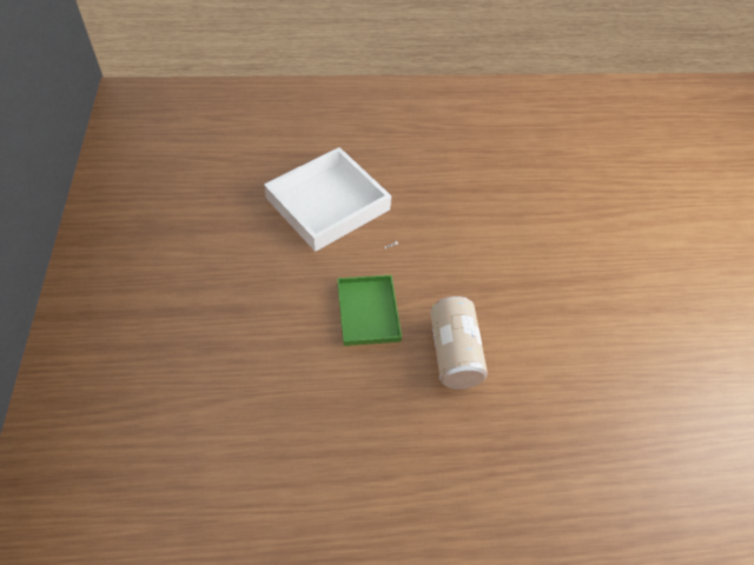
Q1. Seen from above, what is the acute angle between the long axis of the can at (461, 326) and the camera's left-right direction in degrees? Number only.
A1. 86

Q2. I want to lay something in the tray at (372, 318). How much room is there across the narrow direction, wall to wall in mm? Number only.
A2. 83

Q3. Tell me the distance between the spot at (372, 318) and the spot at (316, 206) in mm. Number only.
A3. 249

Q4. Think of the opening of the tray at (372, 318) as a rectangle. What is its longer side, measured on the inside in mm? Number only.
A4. 112

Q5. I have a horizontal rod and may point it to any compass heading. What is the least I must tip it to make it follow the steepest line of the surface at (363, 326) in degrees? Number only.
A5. 0

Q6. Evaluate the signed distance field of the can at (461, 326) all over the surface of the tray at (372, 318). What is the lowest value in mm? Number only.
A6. 47

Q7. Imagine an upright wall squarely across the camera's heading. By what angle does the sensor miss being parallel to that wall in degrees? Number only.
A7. 54

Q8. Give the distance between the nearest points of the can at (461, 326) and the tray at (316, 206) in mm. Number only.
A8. 216

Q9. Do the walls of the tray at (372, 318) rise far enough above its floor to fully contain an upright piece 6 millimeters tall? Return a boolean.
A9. True

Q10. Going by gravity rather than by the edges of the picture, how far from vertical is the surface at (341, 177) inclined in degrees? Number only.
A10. 89

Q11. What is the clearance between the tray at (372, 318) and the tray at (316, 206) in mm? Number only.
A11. 75

